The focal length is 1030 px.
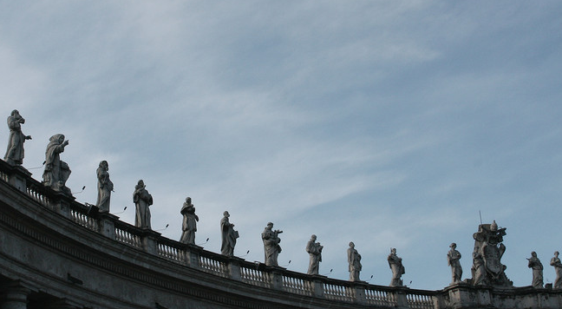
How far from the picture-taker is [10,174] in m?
41.1

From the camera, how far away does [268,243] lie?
61407mm

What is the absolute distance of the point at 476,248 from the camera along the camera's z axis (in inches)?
2915

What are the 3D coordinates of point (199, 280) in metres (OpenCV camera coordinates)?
(-4.08, 6.35, 51.62)

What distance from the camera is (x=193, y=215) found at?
5515cm

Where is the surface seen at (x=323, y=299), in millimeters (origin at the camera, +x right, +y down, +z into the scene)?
(2529, 8578, 60822)

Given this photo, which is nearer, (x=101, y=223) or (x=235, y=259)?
(x=101, y=223)

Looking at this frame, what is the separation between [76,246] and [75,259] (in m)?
0.62

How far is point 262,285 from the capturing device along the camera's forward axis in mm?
57899

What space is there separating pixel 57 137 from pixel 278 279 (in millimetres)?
18376

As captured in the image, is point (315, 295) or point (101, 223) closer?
point (101, 223)

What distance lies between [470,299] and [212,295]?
76.2 ft

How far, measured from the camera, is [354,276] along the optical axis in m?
66.3

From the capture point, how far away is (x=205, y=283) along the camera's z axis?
5213cm

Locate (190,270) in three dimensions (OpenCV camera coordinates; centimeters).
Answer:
(-452, 577, 5107)

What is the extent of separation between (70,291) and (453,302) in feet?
110

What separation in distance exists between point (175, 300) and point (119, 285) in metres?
4.67

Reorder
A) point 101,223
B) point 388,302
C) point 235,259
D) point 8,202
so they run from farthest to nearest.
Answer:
point 388,302
point 235,259
point 101,223
point 8,202

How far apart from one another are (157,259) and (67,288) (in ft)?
22.2

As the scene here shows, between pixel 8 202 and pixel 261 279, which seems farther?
pixel 261 279

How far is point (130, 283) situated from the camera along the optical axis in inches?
1869

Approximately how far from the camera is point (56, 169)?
1811 inches

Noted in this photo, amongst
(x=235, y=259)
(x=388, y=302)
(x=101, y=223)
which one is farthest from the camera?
(x=388, y=302)
